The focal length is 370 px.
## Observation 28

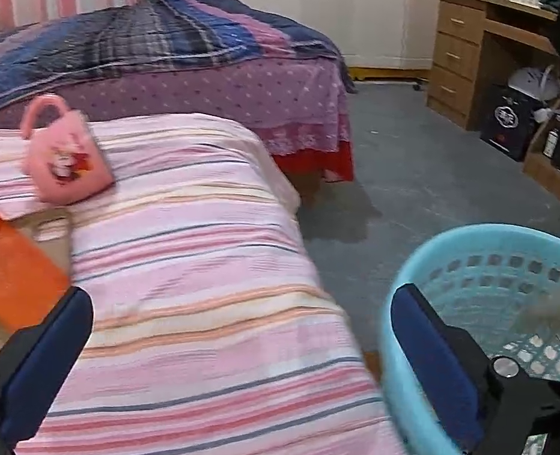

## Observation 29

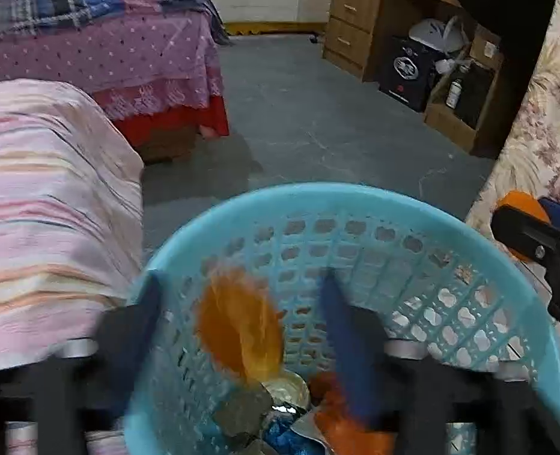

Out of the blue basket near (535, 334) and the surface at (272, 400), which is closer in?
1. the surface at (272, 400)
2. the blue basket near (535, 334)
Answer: 2.
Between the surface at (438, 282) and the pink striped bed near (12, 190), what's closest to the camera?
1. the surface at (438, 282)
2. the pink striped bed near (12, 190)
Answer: 2.
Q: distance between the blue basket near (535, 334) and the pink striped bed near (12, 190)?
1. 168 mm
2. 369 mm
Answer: 2.
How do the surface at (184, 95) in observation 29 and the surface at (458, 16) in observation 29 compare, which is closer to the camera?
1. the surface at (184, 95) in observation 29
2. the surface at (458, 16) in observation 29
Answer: 1.
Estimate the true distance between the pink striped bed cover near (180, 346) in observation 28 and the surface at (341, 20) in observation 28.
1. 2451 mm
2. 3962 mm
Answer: 1.
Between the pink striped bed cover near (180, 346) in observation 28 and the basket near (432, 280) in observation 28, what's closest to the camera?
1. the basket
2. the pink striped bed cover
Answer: 2.
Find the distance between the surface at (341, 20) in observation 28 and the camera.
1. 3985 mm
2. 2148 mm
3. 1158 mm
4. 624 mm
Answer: 2.
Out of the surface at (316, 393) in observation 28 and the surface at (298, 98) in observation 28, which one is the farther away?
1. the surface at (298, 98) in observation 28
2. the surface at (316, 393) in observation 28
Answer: 1.
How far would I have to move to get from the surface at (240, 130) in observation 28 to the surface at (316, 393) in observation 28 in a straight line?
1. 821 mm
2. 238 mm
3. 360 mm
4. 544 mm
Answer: 3.
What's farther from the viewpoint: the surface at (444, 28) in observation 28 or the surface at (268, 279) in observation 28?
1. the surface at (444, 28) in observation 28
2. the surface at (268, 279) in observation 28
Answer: 1.
